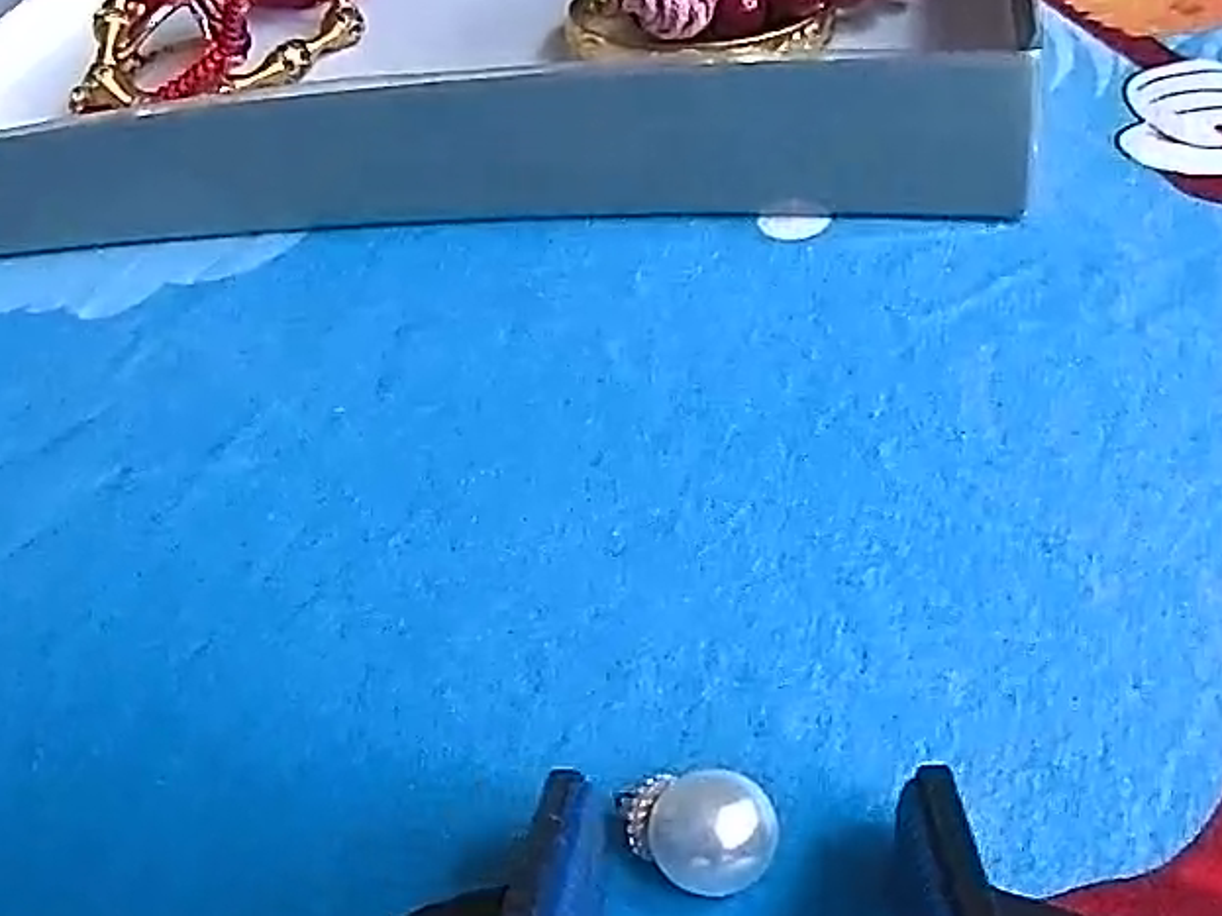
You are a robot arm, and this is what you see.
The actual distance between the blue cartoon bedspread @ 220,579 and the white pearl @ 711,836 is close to 0.09 m.
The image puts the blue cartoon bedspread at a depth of 0.17 m.
